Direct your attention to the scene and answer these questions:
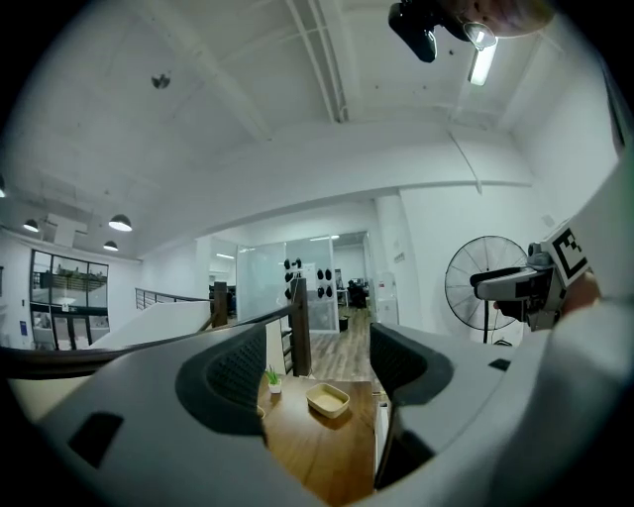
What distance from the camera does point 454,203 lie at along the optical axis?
4.121 feet

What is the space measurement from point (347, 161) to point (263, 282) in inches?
141.68

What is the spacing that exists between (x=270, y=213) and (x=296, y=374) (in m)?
1.914

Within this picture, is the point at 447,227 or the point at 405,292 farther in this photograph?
the point at 405,292

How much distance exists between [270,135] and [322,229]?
7.583ft

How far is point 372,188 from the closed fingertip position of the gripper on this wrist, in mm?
1664

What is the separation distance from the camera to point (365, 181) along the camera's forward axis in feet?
5.004

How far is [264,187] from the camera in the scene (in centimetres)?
191.0

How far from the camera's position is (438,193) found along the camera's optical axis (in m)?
1.319

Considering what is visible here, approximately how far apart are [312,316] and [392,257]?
230.0 centimetres

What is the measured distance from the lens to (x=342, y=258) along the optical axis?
6.085 meters

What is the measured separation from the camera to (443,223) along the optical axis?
1.273 m

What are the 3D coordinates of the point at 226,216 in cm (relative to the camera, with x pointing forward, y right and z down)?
(204.1, -141.0, -54.0)

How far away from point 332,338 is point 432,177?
3.262 metres

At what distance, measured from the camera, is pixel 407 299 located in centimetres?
168.1

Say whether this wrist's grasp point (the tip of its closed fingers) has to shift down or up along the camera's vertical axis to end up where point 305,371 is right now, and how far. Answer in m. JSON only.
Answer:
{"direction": "down", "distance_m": 1.311}

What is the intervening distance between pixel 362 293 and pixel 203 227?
531.0 cm

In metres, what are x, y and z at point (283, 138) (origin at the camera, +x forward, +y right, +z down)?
(1.989, -0.550, -1.788)

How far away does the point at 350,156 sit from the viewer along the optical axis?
1.630m

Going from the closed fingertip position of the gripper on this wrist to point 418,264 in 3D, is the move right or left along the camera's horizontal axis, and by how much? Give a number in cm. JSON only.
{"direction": "right", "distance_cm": 96.2}

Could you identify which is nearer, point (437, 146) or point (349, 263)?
point (437, 146)

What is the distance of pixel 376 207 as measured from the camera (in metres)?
3.282

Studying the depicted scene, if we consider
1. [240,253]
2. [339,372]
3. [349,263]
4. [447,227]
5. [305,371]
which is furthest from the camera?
[349,263]

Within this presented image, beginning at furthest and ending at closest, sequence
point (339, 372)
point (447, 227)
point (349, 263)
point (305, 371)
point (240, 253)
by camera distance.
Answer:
point (349, 263) > point (240, 253) > point (339, 372) > point (305, 371) > point (447, 227)

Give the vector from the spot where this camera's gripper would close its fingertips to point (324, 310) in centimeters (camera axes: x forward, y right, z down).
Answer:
(327.4, 12.2, 133.4)

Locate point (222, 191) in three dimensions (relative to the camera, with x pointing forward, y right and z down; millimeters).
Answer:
(2163, -1620, -1012)

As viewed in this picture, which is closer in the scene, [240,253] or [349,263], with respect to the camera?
[240,253]
